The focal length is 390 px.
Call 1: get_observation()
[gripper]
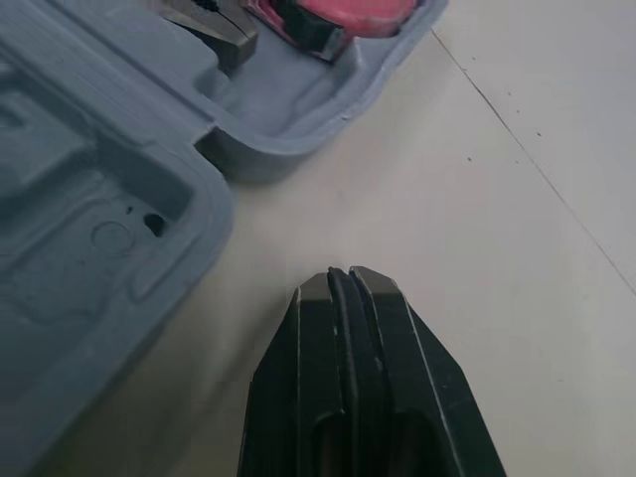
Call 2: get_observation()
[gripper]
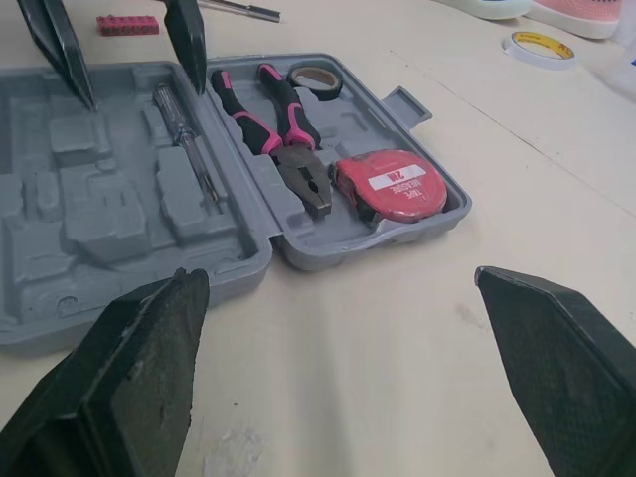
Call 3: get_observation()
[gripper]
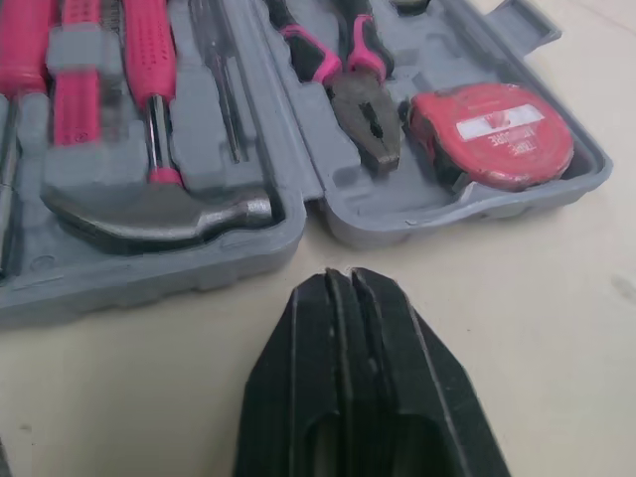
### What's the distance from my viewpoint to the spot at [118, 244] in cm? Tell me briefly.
It's 13.4 cm away.

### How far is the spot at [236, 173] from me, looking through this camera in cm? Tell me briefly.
Maybe 16.0 cm.

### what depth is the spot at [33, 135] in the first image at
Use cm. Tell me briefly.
Depth: 8.0 cm.

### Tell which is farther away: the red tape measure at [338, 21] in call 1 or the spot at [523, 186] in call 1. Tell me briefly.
The spot at [523, 186] in call 1 is more distant.

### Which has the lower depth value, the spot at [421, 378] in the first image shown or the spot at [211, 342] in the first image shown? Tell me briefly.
The spot at [421, 378] in the first image shown is closer.

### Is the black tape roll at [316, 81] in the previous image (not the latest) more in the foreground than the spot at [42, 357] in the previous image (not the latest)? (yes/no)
no

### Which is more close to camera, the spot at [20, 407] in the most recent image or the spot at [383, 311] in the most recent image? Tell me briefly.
The spot at [383, 311] in the most recent image is the nearer one.

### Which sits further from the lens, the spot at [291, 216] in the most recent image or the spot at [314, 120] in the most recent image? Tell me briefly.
It's the spot at [314, 120] in the most recent image.

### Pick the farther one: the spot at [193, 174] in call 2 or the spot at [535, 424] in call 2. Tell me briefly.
The spot at [193, 174] in call 2 is deeper.

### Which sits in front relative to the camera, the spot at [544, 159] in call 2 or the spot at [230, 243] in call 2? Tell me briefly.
The spot at [230, 243] in call 2 is closer to the camera.

